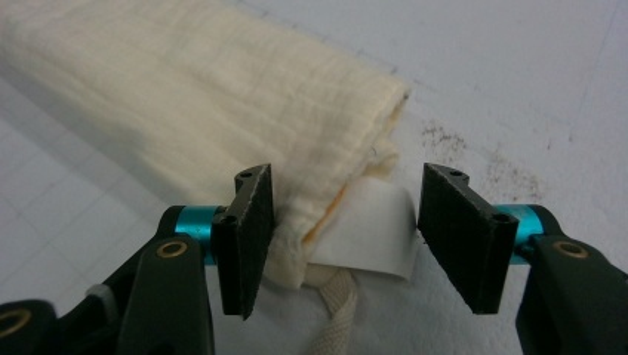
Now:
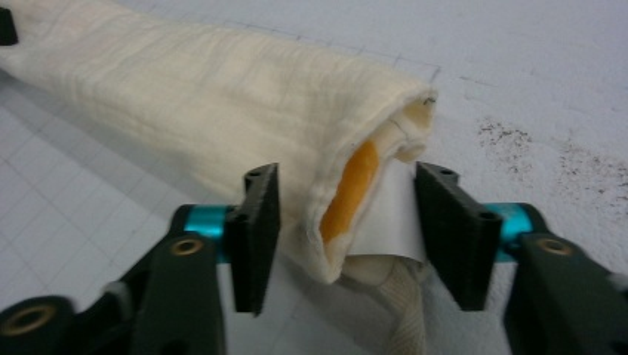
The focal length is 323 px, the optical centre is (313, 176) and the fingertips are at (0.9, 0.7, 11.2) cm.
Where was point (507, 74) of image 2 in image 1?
[454, 85]
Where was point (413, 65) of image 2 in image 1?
[373, 62]
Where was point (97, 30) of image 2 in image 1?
out of view
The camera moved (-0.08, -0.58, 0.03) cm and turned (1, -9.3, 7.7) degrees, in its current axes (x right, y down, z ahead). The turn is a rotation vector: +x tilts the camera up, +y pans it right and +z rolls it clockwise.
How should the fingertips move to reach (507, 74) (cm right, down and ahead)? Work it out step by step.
In image 1: (454, 85)
Lens distortion: small
With the camera's turn undone = (454, 85) rotated by (-1, 9.3, -7.7) degrees = (506, 60)
Shift in y = 60 - 74 = -14 px
Pixels from centre = 60 - 176 = -116 px
Depth = (focal length · move down - pixels from centre · move ahead) / shift = (323 · (-0.58) - (-116) · 0.03) / (-14) = (-187.34 - (-3.48)) / (-14) = -183.86 / (-14) = 13.1 cm
Right of the camera = (x - centre x) · depth / focal length = (507 - 313) · 13.1 / 323 = 7.9 cm
Down from the camera = (y - centre y) · depth / focal length = (74 - 176) · 13.1 / 323 = -4.1 cm
Offset = (right, down, depth) - fingertips = (7.9, -4.1, 13.1) - (0.9, 0.7, 11.2) = (7.0, -4.8, 1.9) cm
Between the fingers? no
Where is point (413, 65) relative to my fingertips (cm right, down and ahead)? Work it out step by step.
In image 1: (373, 62)
Lens distortion: small
With the camera's turn undone = (373, 62) rotated by (-1, 9.3, -7.7) degrees = (412, 53)
Shift in y = 53 - 65 = -12 px
Pixels from centre = 53 - 176 = -123 px
Depth = (focal length · move down - pixels from centre · move ahead) / shift = (323 · (-0.58) - (-123) · 0.03) / (-12) = (-187.34 - (-3.69)) / (-12) = -183.65 / (-12) = 15.3 cm
Right of the camera = (x - centre x) · depth / focal length = (413 - 313) · 15.3 / 323 = 4.7 cm
Down from the camera = (y - centre y) · depth / focal length = (65 - 176) · 15.3 / 323 = -5.3 cm
Offset = (right, down, depth) - fingertips = (4.7, -5.3, 15.3) - (0.9, 0.7, 11.2) = (3.8, -6.0, 4.1) cm
Between the fingers? no
